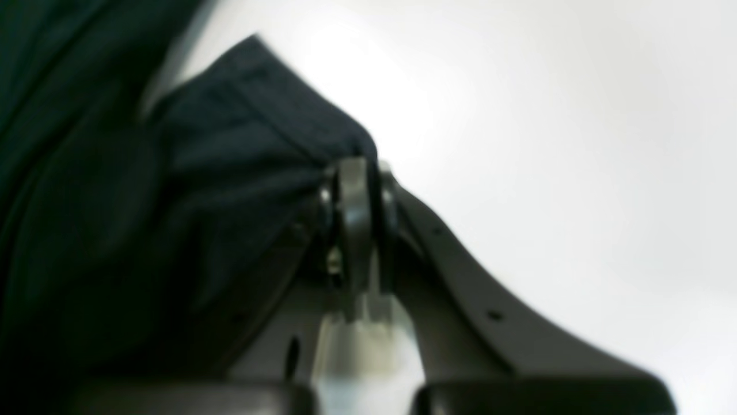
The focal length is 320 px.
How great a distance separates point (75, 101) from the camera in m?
0.132

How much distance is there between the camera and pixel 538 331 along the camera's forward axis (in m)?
0.054

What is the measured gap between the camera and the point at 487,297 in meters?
0.061

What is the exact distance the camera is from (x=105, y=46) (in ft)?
0.439

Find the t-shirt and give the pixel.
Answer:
(231,173)

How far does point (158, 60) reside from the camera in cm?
13.5

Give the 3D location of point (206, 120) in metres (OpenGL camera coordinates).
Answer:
(-0.066, 0.036, -0.128)

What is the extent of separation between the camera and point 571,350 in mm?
50

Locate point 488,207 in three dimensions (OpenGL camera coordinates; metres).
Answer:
(0.046, 0.000, -0.123)

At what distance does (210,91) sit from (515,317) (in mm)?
134

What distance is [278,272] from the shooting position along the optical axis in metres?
0.071

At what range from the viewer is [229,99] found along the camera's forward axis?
12.8 centimetres

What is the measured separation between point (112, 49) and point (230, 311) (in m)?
0.142

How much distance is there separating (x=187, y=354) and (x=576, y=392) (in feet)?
0.185
